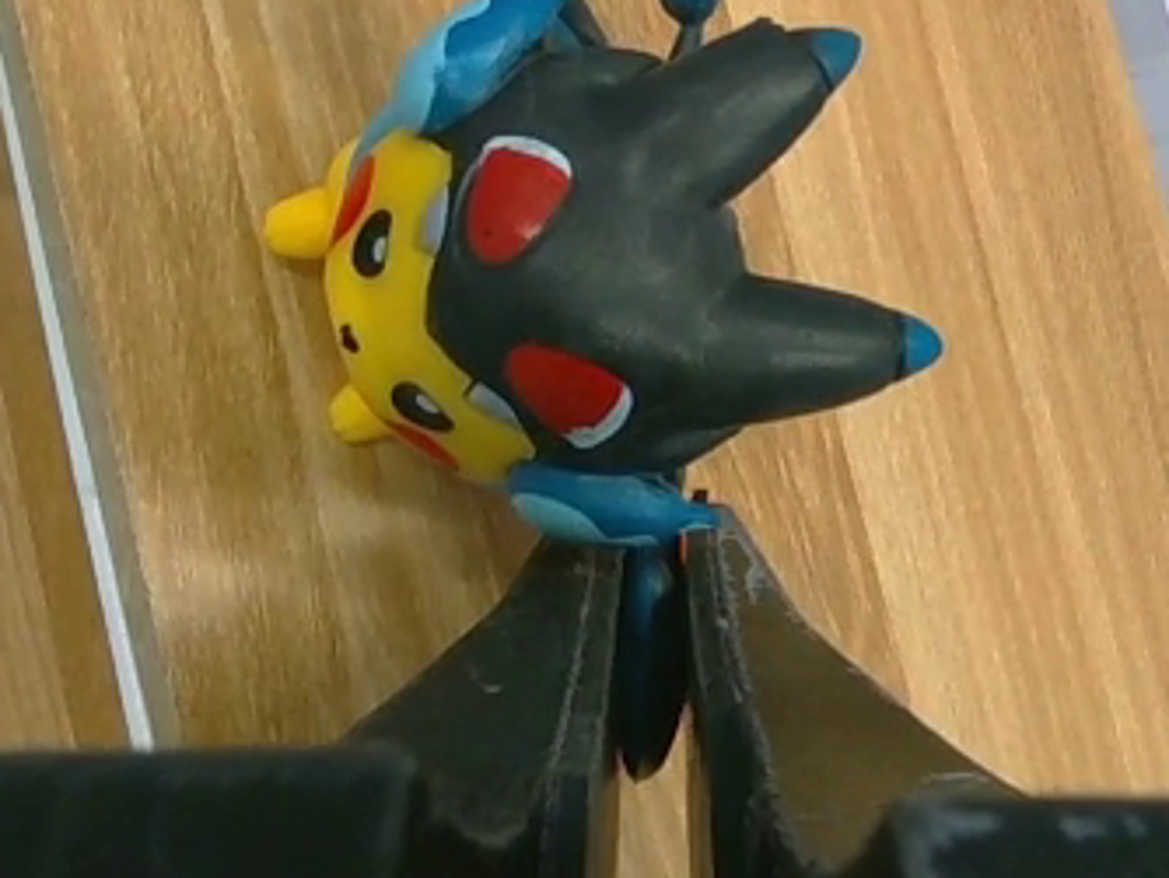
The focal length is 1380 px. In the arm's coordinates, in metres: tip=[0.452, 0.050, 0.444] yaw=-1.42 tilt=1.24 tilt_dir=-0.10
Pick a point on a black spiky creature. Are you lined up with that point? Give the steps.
Black spiky creature: pixel (617, 267)
Where the gripper would land if lowered vertically: (559, 474)
Offset right in the picture ~ -0.030 m, after correcting for the viewing angle (in raw pixels, the point is right of the landing spot)
Offset up in the picture ~ 0.006 m
Picture right, in the arm's axes = (cos(yaw), sin(yaw)) = (cos(-1.42), sin(-1.42)) = (0.150, -0.989)
Picture up, in the arm's axes = (-sin(yaw), cos(yaw)) = (0.989, 0.150)
Move = offset right * picture right + offset up * picture up = -0.030 * (0.150, -0.989) + 0.006 * (0.989, 0.150) = (0.001, 0.031) m
New position = tip + move = (0.452, 0.050) + (0.001, 0.031) = (0.453, 0.081) m
Length of the move = sqrt(0.001**2 + 0.031**2) = 0.031 m
Lined up (within 0.02 m)? 0.031 >= 0.02, so no
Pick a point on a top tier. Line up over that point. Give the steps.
Top tier: pixel (1044, 201)
Where the gripper would land if lowered vertically: (559, 474)
Offset right in the picture ~ 0.091 m
Offset up in the picture ~ 0.053 m
Picture right, in the arm's axes = (cos(yaw), sin(yaw)) = (cos(-1.42), sin(-1.42)) = (0.150, -0.989)
Picture up, in the arm's axes = (-sin(yaw), cos(yaw)) = (0.989, 0.150)
Move = offset right * picture right + offset up * picture up = 0.091 * (0.150, -0.989) + 0.053 * (0.989, 0.150) = (0.066, -0.082) m
New position = tip + move = (0.452, 0.050) + (0.066, -0.082) = (0.518, -0.032) m
Length of the move = sqrt(0.066**2 + (-0.082)**2) = 0.105 m
Lined up already (within 0.02 m)? 0.105 >= 0.02, so no
